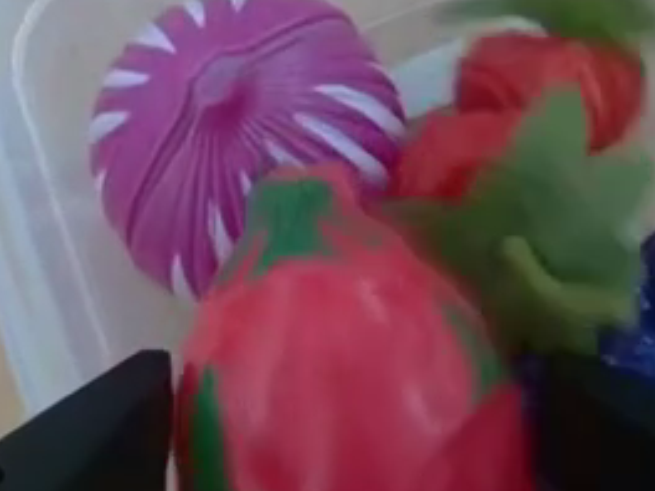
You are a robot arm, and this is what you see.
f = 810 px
Where in the image can you see the pink-and-white striped ball?
=> <244, 112>
Which is nearer to the camera, would you say: point <271, 21> or point <3, 80>?
=> point <271, 21>
Say the depth of point <432, 412>. Use centimeters. Just the number.
=> 8.5
